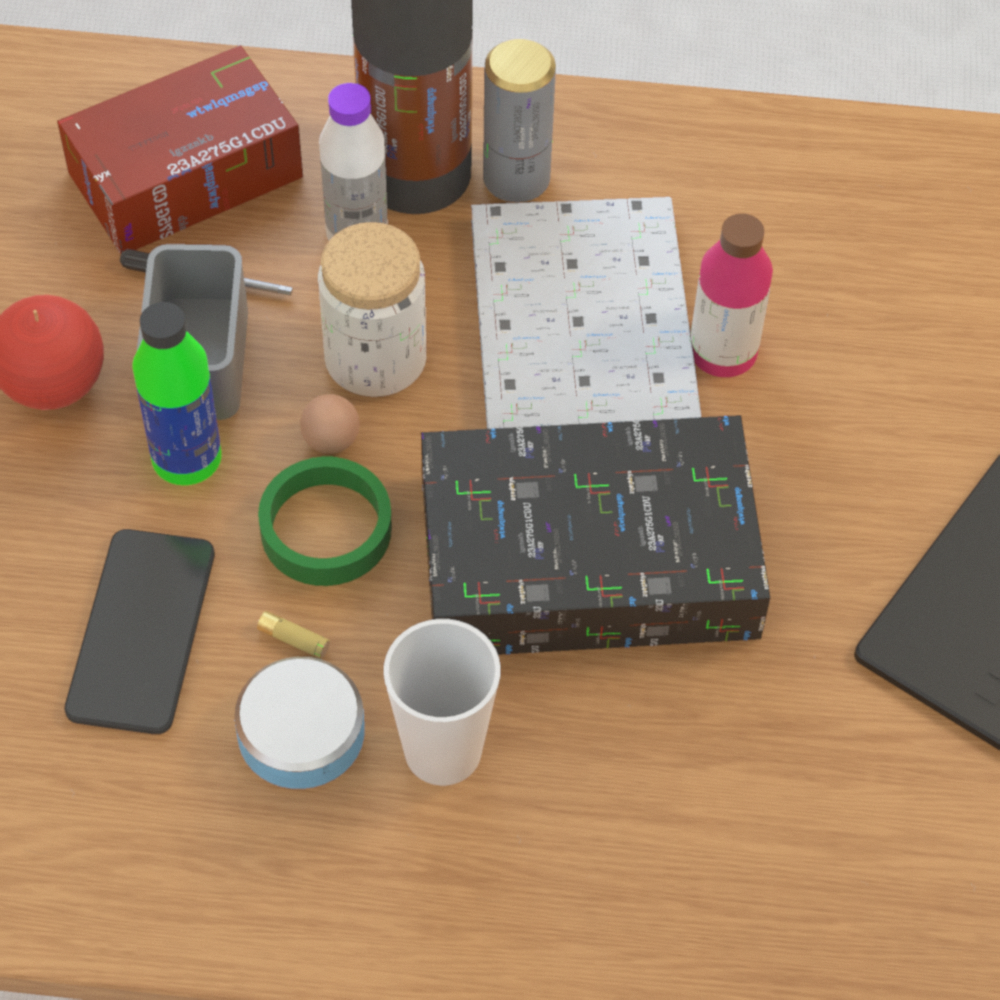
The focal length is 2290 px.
The box at (595, 534) sits 1.56 m from the camera.
Along the camera's viewing axis, the bottle at (352, 161) is 1.68 m out.
The bottle at (352, 161) and the spot at pixel (239, 41) sit about 1.43 m from each other.
For the spot at pixel (239, 41) versus the spot at pixel (789, 451), the deeper object is the spot at pixel (239, 41).
The can at (518, 120) sits 1.71 m from the camera.
The camera is separated from the spot at pixel (539, 456) by 1.60 m.
